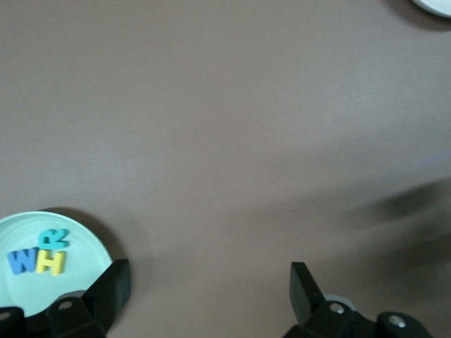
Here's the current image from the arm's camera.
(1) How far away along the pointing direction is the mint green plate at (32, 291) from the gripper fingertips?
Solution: 19.7 centimeters
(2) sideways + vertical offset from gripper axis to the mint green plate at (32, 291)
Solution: left 25.9 centimeters and down 12.0 centimeters
